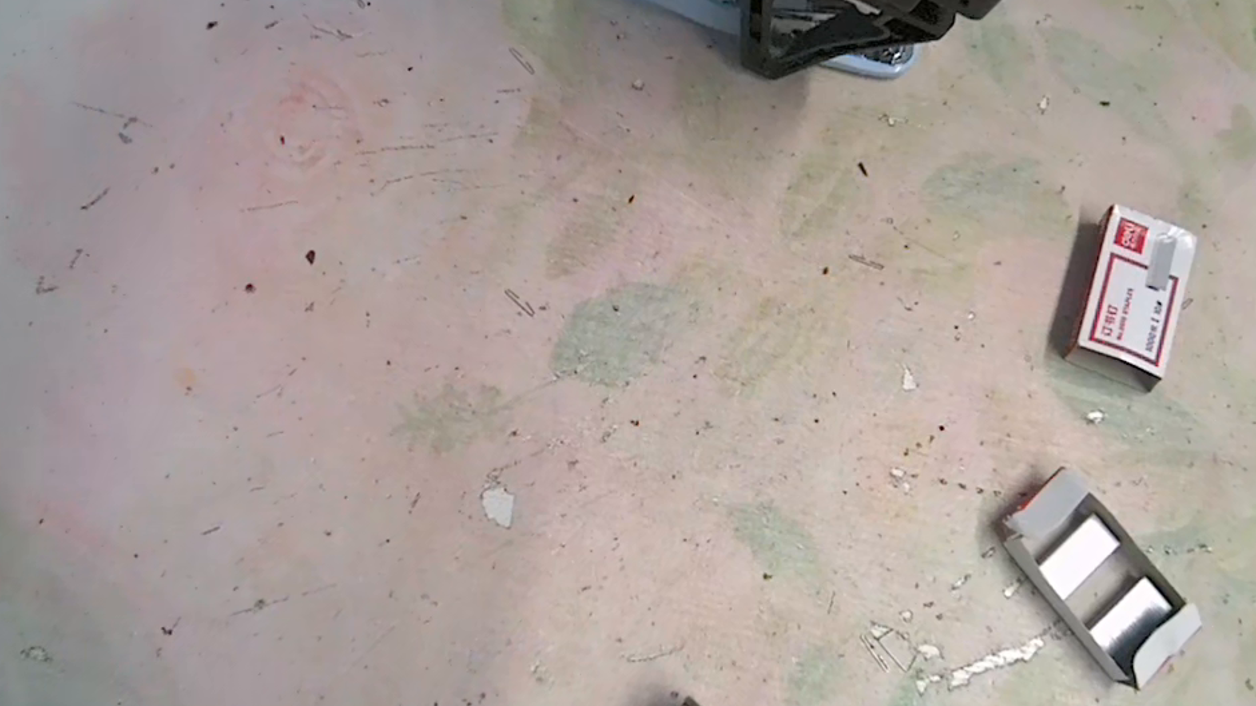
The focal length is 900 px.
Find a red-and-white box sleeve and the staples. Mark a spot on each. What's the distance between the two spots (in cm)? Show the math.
Red-and-white box sleeve: at (1127, 300), depth ≈ 29.6 cm
Staples: at (1100, 574), depth ≈ 28.4 cm
Gap across the image ≈ 8.3 cm
Depth gap = 29.6 − 28.4 = 1.2 cm
Distance = √(gap across the image² + depth gap²) = √(8.3² + 1.2²) = 8.4 cm
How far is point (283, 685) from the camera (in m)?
0.26
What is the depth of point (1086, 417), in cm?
29.9
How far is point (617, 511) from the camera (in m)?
0.28
